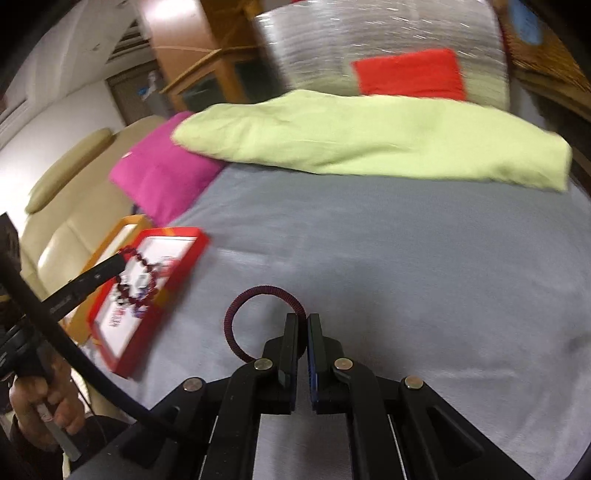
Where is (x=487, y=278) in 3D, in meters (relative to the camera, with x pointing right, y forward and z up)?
(0.187, 0.168, -0.019)

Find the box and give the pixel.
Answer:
(177, 266)

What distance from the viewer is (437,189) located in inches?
11.11

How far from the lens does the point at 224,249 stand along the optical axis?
1.079ft

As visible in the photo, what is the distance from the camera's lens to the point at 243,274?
28.0 cm

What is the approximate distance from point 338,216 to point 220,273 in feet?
0.587

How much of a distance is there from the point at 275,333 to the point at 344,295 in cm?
7.6

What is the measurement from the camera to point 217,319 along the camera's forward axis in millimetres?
241

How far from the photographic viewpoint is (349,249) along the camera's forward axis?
0.835ft

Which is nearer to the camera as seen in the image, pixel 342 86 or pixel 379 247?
pixel 379 247

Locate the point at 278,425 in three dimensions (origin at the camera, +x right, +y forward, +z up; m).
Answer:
(-0.017, 0.146, -0.133)

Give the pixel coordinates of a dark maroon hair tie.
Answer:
[258,291]

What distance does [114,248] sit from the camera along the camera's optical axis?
1.568 feet

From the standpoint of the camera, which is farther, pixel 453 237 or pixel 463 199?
pixel 463 199

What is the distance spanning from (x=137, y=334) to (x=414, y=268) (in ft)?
1.132

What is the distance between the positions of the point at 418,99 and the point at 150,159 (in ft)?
2.193

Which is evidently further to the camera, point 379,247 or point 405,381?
point 379,247

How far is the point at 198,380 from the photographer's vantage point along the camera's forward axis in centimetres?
6.5

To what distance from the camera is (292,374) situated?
2.93 inches
